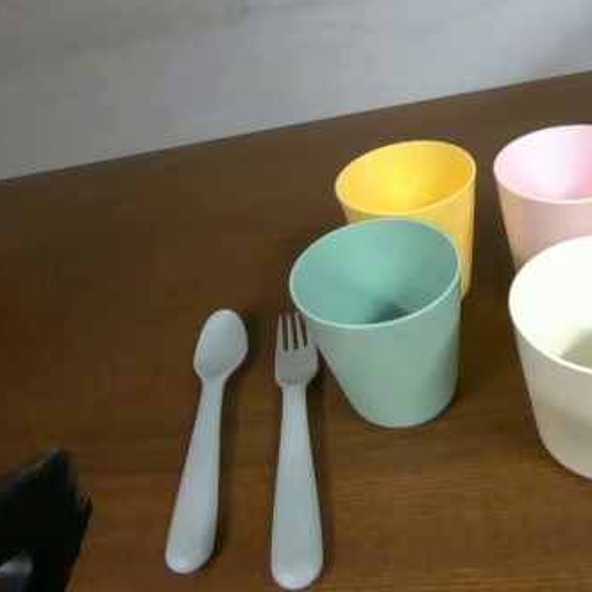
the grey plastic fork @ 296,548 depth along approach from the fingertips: 99 mm
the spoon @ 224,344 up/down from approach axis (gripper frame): 125 mm down
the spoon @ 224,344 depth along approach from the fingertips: 230 mm
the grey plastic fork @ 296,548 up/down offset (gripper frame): 142 mm down
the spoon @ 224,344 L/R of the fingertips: Left
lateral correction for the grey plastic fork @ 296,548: 30 mm left
